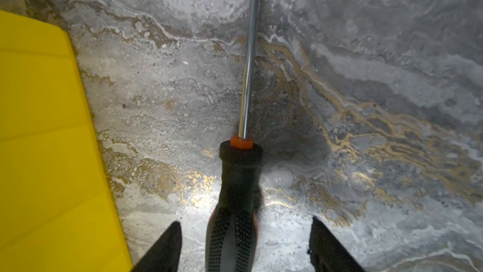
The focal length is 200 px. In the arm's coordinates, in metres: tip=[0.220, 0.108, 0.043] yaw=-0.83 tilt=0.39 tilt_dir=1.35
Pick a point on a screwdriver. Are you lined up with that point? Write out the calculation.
Screwdriver: at (232, 230)
Where the gripper would land: (253, 211)
Error right in the image ≈ -0.010 m
Error up in the image ≈ -0.008 m
Image right, in the arm's axes = (cos(yaw), sin(yaw)) = (cos(-0.83), sin(-0.83)) = (0.675, -0.738)
Image up, in the arm's axes = (-sin(yaw), cos(yaw)) = (0.738, 0.675)
Move = error right * image right + error up * image up = -0.010 * (0.675, -0.738) + (-0.008) * (0.738, 0.675) = (-0.013, 0.002) m
New position = tip + move = (0.220, 0.108) + (-0.013, 0.002) = (0.207, 0.110) m
Length of the move = sqrt((-0.013)^2 + 0.002^2) = 0.013 m
Lined up (within 0.02 m)? 0.013 < 0.02, so yes
